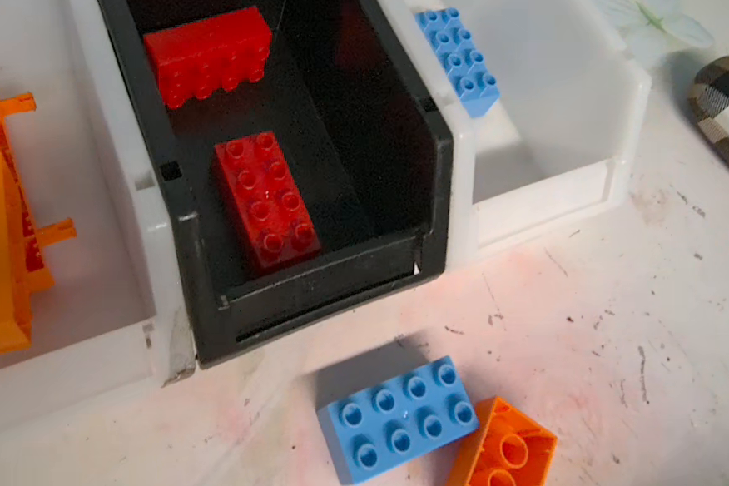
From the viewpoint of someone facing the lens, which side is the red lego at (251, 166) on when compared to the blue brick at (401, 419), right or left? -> right
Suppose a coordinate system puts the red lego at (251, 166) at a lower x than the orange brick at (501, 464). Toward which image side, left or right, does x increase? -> right
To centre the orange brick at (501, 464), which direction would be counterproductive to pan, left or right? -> left
